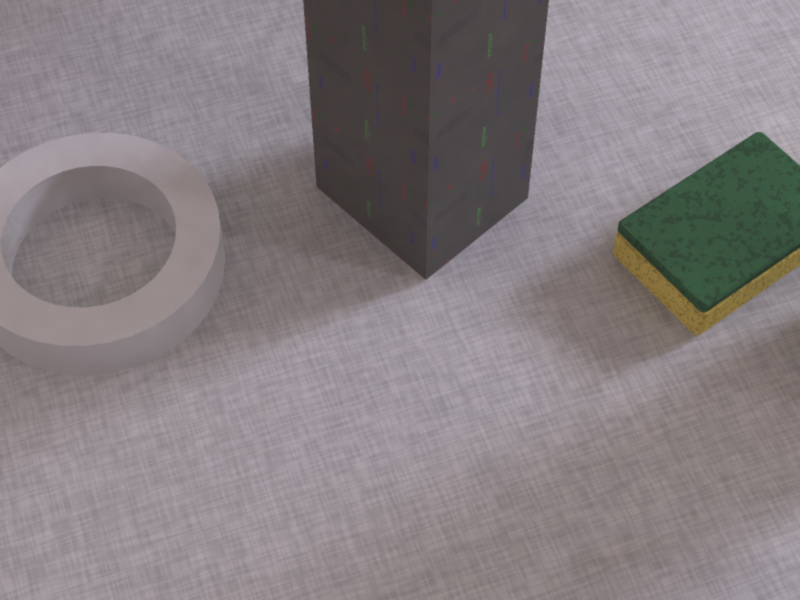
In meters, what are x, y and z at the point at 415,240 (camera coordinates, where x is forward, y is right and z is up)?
(0.715, 0.007, 0.026)

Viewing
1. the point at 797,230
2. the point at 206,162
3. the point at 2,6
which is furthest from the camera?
the point at 2,6

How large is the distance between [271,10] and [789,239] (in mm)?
283

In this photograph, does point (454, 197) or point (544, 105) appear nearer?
point (454, 197)

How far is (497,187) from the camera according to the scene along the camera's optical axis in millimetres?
725

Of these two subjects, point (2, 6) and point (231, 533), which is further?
point (2, 6)

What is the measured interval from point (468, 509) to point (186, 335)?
0.147m

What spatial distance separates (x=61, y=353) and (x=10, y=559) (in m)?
0.089

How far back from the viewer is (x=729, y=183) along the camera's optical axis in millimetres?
731

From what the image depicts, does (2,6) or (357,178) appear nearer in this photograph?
(357,178)

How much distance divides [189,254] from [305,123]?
10.6 cm

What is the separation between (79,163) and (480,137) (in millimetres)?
186

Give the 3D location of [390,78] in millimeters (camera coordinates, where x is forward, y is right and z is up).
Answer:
(642, -4, 87)

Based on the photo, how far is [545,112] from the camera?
786 mm

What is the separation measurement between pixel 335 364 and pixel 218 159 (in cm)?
12.6

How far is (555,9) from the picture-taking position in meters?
0.823

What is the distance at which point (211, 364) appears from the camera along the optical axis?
709mm

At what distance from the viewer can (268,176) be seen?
2.509ft

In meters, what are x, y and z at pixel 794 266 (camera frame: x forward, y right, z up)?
(0.731, 0.175, 0.015)

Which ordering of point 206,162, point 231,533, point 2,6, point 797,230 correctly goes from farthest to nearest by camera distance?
point 2,6
point 206,162
point 797,230
point 231,533

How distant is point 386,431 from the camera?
0.690 m

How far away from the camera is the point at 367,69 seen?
65.2 centimetres

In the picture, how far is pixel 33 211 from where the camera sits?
2.435ft
